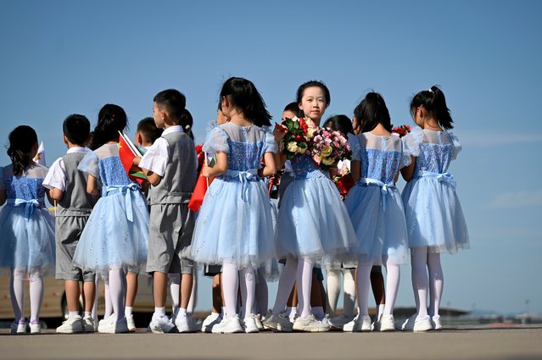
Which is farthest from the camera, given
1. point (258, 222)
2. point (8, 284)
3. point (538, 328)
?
point (8, 284)

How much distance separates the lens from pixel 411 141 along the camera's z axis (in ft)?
31.7

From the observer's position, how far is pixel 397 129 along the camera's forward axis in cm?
1009

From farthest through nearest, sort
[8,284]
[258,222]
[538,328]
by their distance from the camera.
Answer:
[8,284] > [538,328] > [258,222]

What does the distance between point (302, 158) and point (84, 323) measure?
2865mm

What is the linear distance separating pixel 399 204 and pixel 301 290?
4.53 feet

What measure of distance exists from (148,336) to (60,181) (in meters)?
2.69

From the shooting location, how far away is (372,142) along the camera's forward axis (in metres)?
9.41

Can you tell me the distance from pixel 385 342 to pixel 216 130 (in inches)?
111

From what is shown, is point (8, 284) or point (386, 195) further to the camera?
point (8, 284)

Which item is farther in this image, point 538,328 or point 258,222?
point 538,328

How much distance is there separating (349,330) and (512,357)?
3.74 m

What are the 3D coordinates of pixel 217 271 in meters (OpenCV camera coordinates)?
(-0.52, 0.90, 9.61)

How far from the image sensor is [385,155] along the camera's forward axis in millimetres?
9391

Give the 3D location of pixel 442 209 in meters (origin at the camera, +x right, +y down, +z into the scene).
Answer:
(1.68, 0.29, 9.59)

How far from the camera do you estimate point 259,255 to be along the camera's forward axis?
340 inches

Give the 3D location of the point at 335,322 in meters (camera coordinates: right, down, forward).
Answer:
(0.63, 1.40, 9.62)

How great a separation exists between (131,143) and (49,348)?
3132mm

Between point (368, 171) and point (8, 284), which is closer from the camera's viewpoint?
point (368, 171)

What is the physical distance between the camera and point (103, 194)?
981cm

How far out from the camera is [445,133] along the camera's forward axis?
9.80m

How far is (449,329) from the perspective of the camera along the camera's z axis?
10.1 metres

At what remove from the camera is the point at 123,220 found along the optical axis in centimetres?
963
